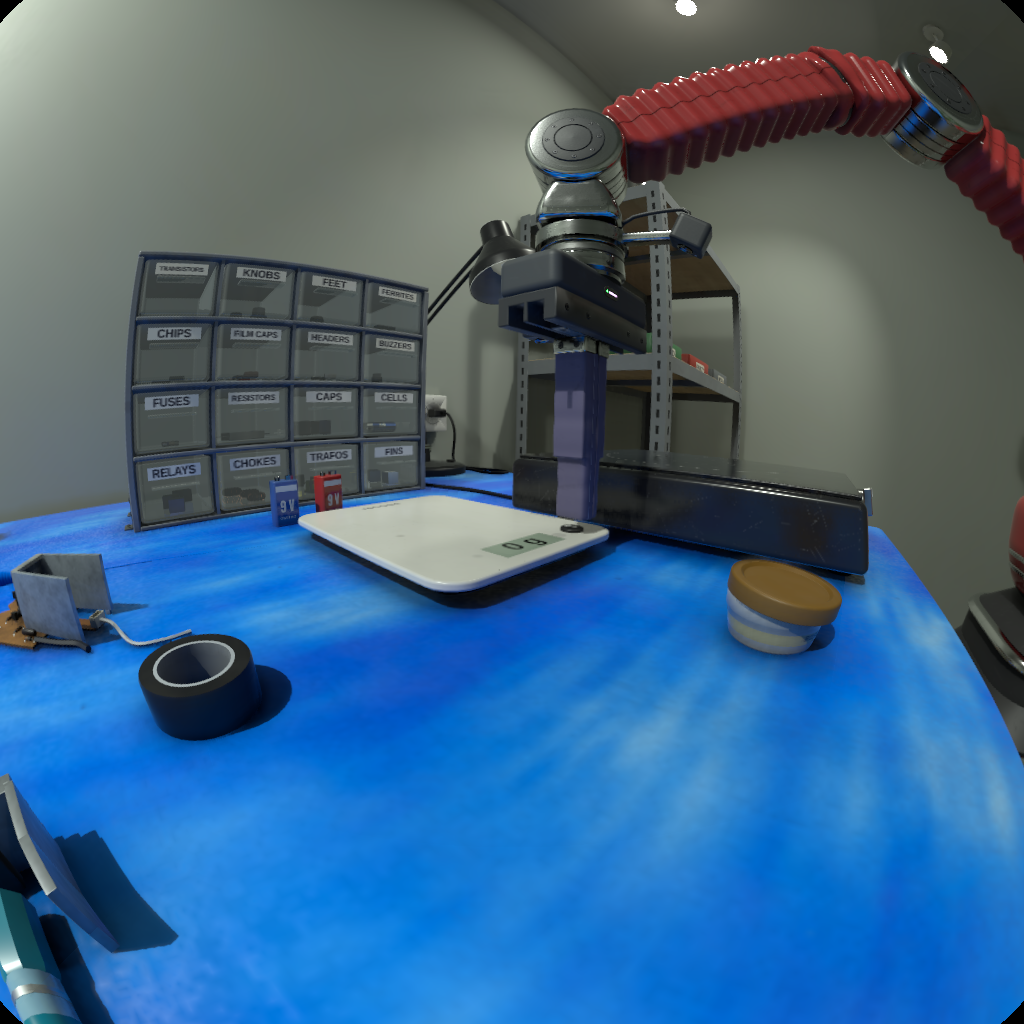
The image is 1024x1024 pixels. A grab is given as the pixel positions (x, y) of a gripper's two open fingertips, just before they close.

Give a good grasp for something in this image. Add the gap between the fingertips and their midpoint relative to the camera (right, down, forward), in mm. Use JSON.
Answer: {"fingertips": [[125, 716], [283, 671]], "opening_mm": 68, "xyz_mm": [-111, 66, 117]}

